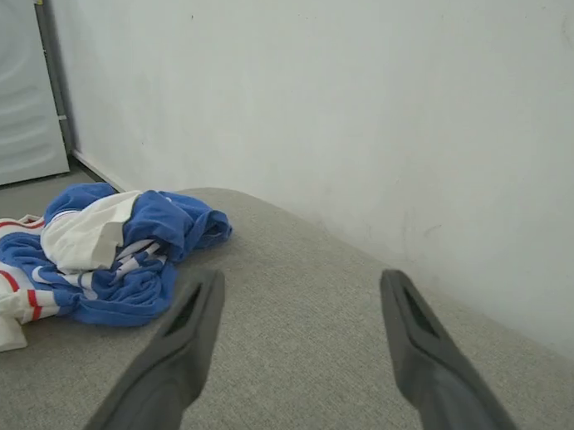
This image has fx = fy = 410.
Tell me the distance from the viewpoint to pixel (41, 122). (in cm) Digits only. 142.0
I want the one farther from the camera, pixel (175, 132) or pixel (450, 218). pixel (175, 132)
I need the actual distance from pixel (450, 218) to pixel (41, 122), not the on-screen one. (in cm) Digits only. 143.2
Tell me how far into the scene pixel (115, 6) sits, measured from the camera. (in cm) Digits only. 98.9
